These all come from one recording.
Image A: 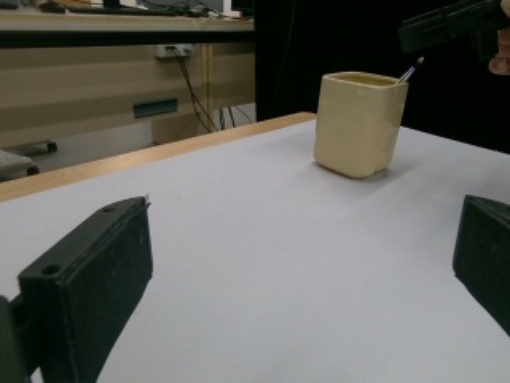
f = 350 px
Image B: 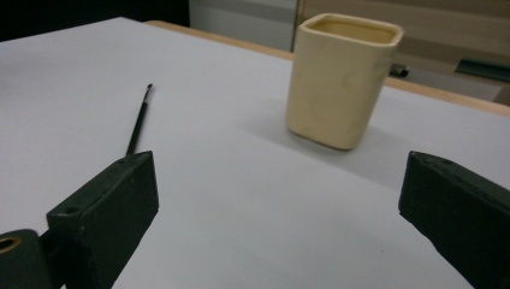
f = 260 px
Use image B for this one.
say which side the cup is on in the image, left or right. Right
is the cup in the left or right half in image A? Right
